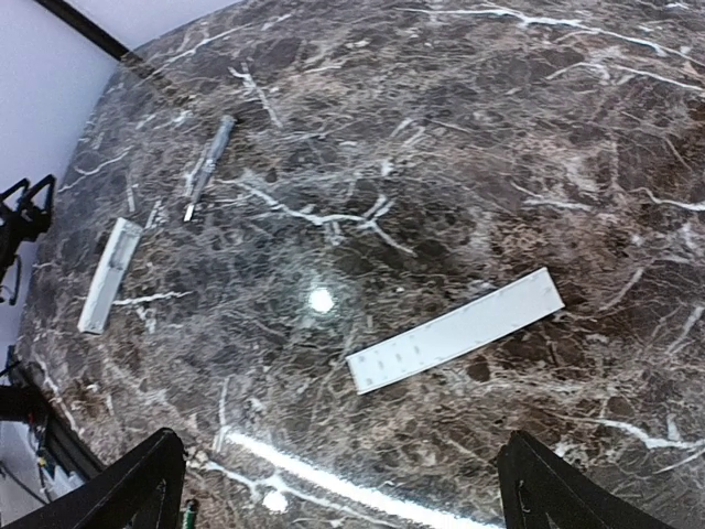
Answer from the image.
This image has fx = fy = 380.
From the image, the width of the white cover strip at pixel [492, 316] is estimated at 0.03 meters.
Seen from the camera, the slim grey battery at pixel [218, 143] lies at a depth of 0.39 meters.
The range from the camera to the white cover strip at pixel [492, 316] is 0.23 meters.
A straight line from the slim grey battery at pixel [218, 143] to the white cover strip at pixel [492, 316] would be 0.33 meters long.
